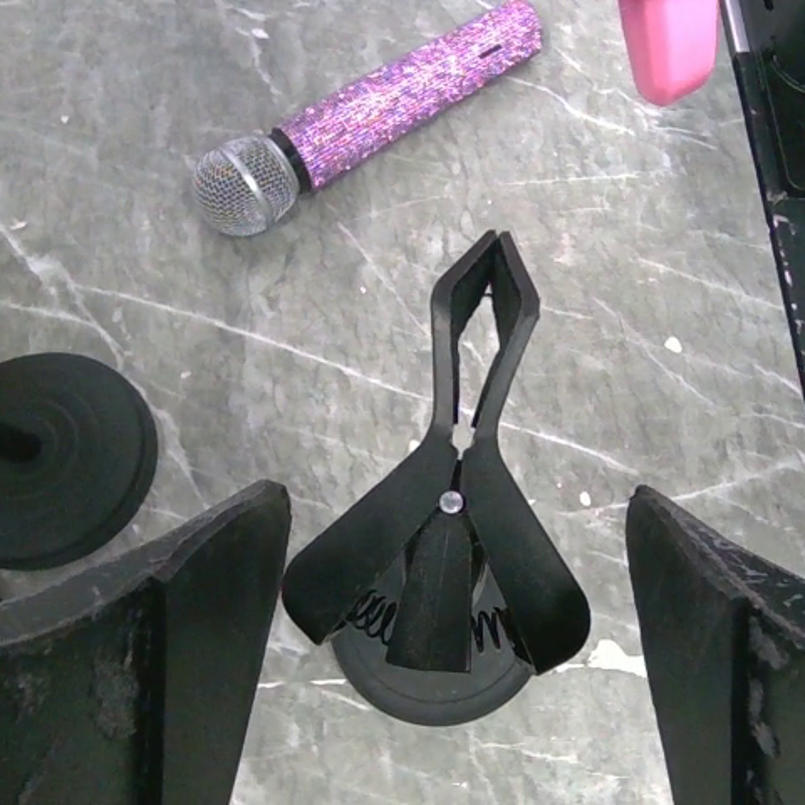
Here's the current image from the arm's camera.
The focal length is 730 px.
Operator: Please tell me the depth of the purple glitter microphone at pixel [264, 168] as seen from the camera. In cm, please. Roughly is fine. Number only.
Robot: 39
Operator: How far left/right must the TCP travel to sit in line with the purple glitter microphone (cm)? Roughly is fine. Number only. Count right as positive.
Robot: -12
Operator: From this vantage point, how far off is the black clip at pixel [445, 515] (cm)? Roughly is fine. Number only.
Robot: 12
